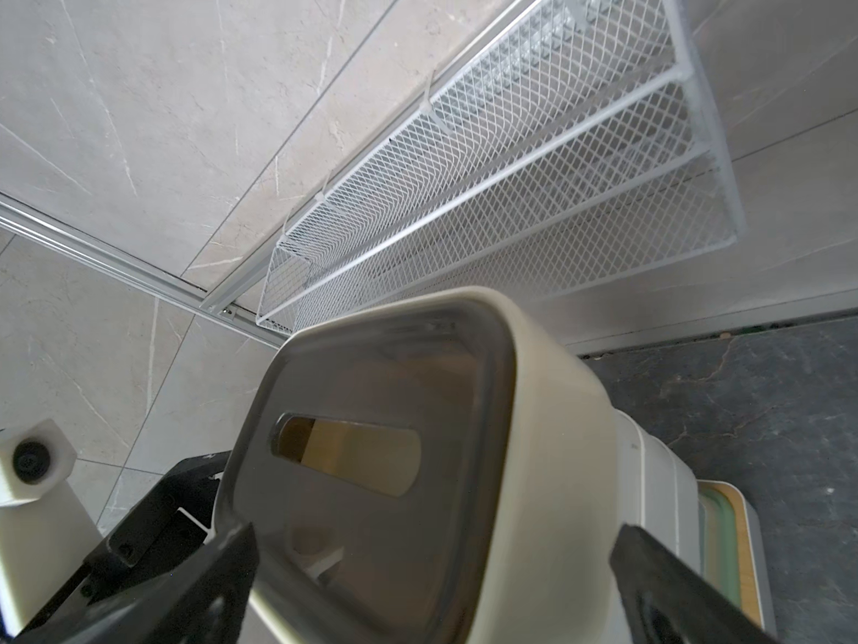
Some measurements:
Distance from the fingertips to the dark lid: 0.9 inches.
